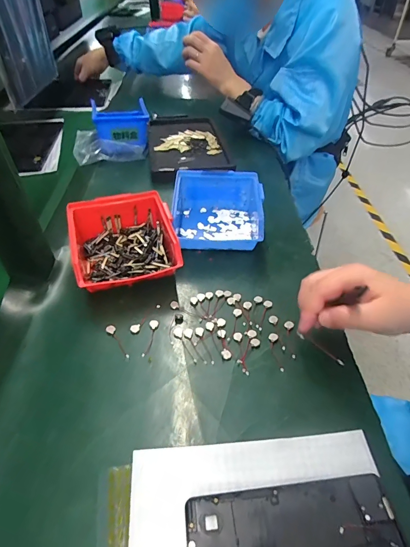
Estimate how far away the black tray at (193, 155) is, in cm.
70.8
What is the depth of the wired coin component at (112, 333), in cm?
36.4
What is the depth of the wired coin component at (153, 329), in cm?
37.0
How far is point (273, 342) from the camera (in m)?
0.358
